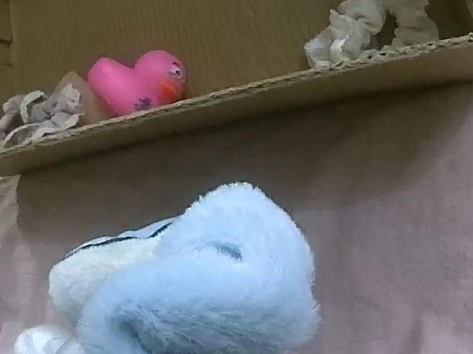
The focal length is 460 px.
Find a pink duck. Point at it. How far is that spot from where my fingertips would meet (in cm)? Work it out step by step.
Where the fingertips would meet: at (197, 343), depth ≈ 12.9 cm
Pink duck: at (157, 76), depth ≈ 21.4 cm
Forward = object depth − fingertip depth = 21.4 − 12.9 = 8.5 cm
Right of the fingertips ≈ -1.8 cm
Down from the fingertips ≈ -10.3 cm
Total distance = √(forward² + right² + down²) = √(8.5² + (-1.8)² + (-10.3)²) = 13.5 cm
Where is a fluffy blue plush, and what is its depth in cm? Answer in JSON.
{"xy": [194, 324], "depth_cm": 7.7}
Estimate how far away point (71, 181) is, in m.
0.256
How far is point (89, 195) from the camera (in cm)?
24.7
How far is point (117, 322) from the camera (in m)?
0.081
